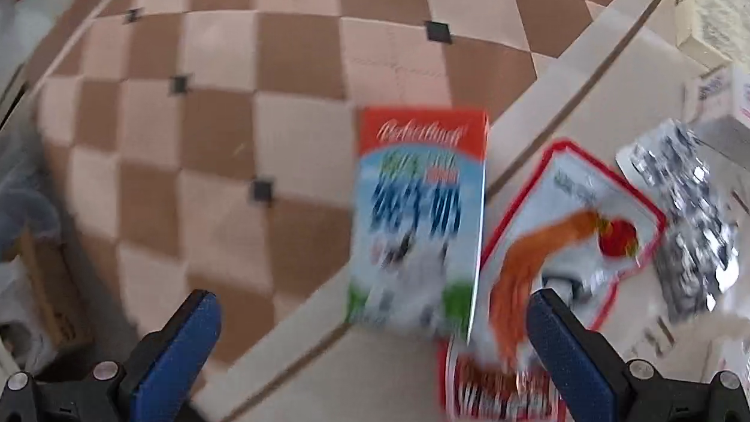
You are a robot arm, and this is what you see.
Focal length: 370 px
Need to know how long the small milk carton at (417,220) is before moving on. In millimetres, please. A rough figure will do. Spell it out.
eighty-seven millimetres

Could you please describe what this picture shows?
A gripper is above a checked brown and beige surface with a milk carton, food packets and a silver blister pack on it.

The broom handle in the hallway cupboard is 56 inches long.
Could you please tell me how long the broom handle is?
The broom handle is 56 inches long.

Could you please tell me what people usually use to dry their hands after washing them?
A towel

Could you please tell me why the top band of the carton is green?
It's actually red.

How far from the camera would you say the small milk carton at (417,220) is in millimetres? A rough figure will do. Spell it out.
one hundred thirty-seven millimetres

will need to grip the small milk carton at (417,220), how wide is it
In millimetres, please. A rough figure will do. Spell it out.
fifty millimetres

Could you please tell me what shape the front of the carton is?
A rectangle

